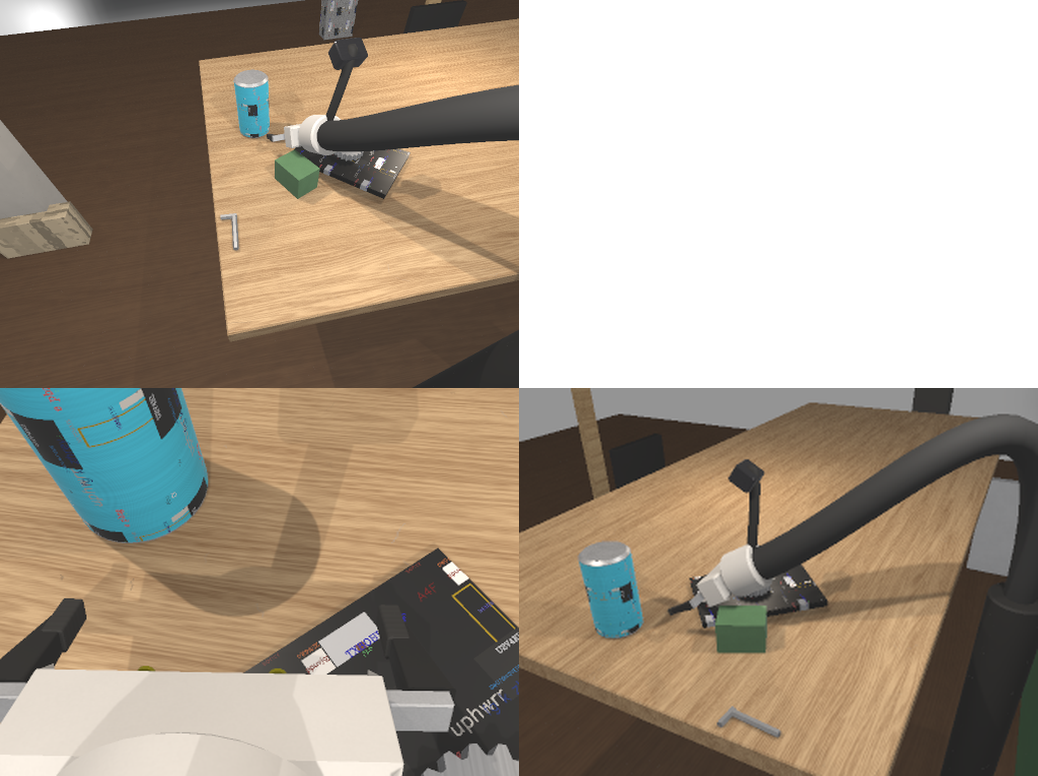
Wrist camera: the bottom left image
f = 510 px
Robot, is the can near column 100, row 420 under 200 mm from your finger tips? Yep
